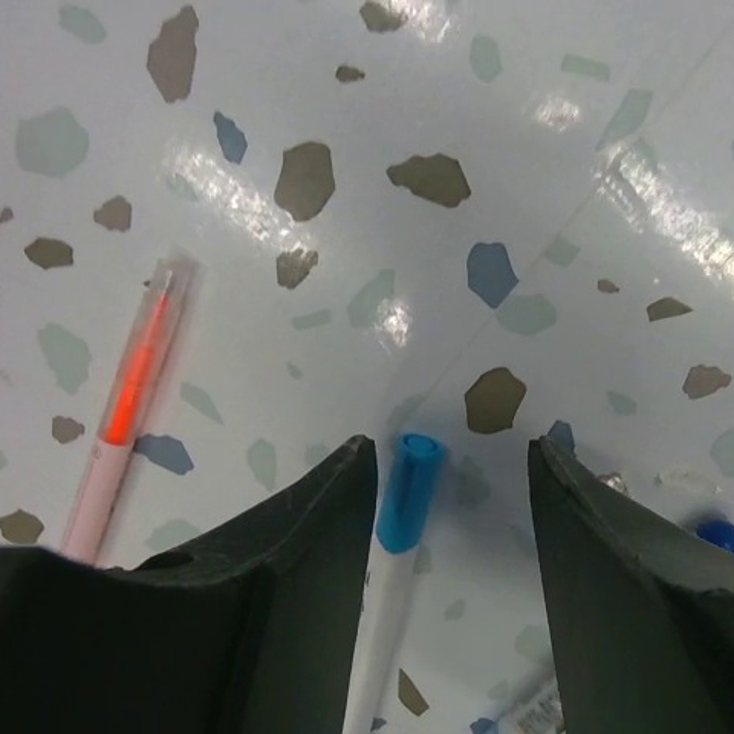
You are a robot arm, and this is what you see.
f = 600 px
fingers to the pink pen near <159, 312> forward along the tool axis: 1.3 inches.
end effector tip to the blue-and-white pen near <407, 496> distance: 0.8 inches.
side shift to align with the pink pen near <159, 312>: Left: 3.0 inches.
